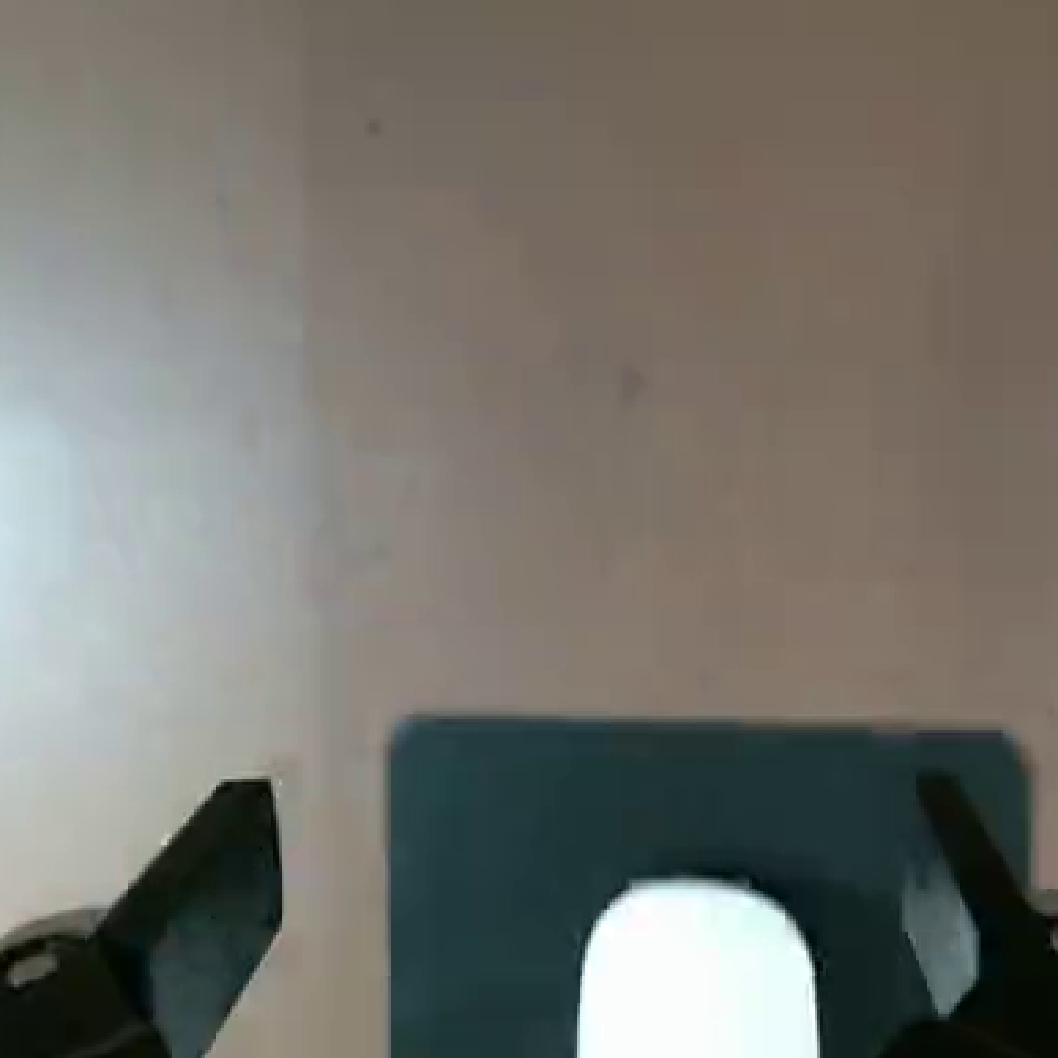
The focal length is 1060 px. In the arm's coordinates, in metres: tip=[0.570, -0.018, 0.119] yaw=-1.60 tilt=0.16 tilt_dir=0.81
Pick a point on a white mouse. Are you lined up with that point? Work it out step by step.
White mouse: pixel (698, 966)
Where the gripper would land: (678, 621)
Error right in the image ≈ 0.006 m
Error up in the image ≈ -0.079 m
Image right, in the arm's axes = (cos(yaw), sin(yaw)) = (cos(-1.60), sin(-1.60)) = (-0.029, -1.000)
Image up, in the arm's axes = (-sin(yaw), cos(yaw)) = (1.000, -0.029)
Move = error right × image right + error up × image up = 0.006 × (-0.029, -1.000) + (-0.079) × (1.000, -0.029) = (-0.079, -0.004) m
Goal = tip + move = (0.570, -0.018) + (-0.079, -0.004) = (0.491, -0.022) m
Length of the move = √((-0.079)² + (-0.004)²) = 0.079 m
Lined up (within 0.02 m)? 0.079 ≥ 0.02, so no
